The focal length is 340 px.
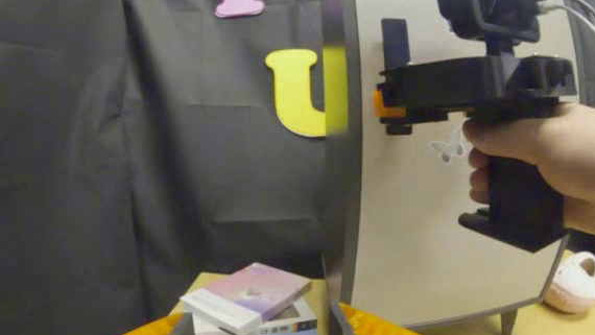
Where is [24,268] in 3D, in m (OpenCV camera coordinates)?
(-0.701, 0.335, 0.631)

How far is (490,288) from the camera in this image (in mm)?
465

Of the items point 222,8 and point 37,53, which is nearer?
point 37,53

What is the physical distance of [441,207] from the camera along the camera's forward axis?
1.379ft

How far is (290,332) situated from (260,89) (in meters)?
0.802

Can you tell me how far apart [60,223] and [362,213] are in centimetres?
83.3

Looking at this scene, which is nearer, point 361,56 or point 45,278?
point 361,56

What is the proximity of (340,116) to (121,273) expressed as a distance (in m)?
0.934

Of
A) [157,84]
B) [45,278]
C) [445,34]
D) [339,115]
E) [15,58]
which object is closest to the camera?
[445,34]

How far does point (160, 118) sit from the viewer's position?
1.002m

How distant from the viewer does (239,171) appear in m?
1.023

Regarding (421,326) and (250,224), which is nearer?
(421,326)

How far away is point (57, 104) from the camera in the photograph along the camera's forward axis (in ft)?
2.463

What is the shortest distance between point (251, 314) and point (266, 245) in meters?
0.462

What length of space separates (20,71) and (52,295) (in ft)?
2.375

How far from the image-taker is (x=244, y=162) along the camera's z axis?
3.356 feet

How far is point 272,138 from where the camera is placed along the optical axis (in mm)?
1027

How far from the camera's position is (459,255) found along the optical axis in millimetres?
443

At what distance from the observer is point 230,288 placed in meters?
0.695

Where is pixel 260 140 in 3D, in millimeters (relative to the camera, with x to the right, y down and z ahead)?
(-114, -95, 1024)

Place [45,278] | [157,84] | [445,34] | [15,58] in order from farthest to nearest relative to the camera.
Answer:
[157,84] > [45,278] > [15,58] > [445,34]

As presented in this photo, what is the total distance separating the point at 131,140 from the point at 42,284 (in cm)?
60.2

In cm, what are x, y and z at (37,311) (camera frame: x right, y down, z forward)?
(-69.7, 49.3, 64.4)
